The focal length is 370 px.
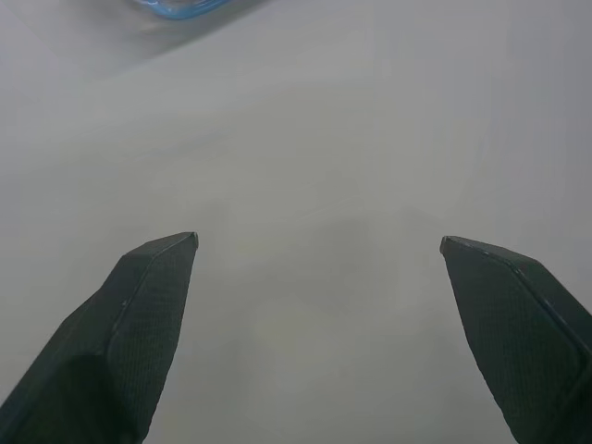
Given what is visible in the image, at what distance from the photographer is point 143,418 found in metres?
0.066

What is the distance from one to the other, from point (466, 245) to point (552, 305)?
0.085 ft

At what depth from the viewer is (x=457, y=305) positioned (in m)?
0.088

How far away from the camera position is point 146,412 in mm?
67

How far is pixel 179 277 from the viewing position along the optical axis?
0.087 meters

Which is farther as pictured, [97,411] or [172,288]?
[172,288]

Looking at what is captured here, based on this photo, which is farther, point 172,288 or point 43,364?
point 172,288

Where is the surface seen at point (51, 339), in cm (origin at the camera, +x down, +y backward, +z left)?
(1.9, -5.8, 4.0)

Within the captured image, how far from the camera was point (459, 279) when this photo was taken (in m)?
0.088

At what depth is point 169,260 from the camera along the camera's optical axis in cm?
8.0

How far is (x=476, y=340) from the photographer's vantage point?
0.259 ft

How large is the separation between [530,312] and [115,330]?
2.84 inches

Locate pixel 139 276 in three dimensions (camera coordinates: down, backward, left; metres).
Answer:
(0.010, -0.067, 0.029)

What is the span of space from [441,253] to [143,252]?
0.250ft

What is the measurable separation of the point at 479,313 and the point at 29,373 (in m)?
0.085

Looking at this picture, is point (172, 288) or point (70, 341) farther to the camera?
point (172, 288)

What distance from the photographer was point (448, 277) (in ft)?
0.332

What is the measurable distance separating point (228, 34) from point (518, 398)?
18.4 centimetres

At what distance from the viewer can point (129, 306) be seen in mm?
62

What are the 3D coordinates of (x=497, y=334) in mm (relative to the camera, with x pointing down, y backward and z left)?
(23, -73, -41)
